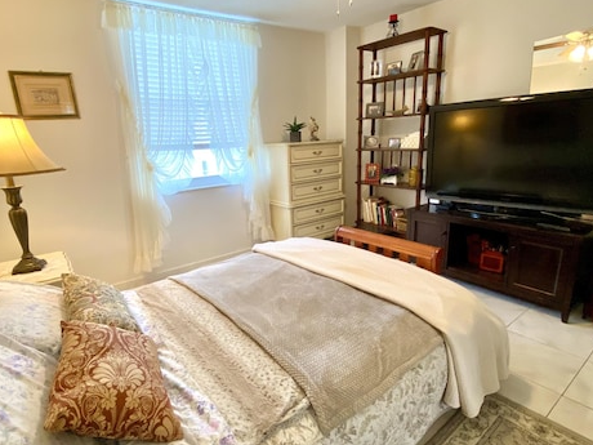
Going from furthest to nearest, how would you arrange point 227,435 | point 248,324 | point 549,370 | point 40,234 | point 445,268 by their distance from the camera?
point 445,268, point 40,234, point 549,370, point 248,324, point 227,435

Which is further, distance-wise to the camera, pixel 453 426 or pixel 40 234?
pixel 40 234

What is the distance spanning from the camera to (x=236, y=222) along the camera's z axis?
3632 millimetres

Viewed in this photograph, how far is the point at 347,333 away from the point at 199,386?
1.87ft

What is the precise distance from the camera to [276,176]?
359 centimetres

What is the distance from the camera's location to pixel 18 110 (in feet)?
7.79

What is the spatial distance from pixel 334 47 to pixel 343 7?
791 millimetres

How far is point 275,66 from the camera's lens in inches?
142

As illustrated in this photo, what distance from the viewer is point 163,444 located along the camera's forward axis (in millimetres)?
847

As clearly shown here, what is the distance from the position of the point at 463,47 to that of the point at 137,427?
11.6 feet

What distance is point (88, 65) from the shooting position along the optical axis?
2.60 m

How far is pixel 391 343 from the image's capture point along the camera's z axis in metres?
1.30

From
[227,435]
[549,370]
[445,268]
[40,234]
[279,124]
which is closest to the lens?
[227,435]

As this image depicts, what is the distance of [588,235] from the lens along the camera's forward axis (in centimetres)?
233

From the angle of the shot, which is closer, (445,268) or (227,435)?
(227,435)

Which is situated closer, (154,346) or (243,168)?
(154,346)

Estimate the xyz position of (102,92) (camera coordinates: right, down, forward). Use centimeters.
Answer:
(-154, -103, 268)

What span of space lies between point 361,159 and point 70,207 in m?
2.79

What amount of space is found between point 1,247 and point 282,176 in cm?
236

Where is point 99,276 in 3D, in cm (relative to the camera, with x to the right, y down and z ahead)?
(-167, 46, 289)

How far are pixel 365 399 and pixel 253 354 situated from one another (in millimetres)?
403

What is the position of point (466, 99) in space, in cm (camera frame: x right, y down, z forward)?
(148, -108, 314)

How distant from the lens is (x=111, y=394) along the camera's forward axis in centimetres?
83
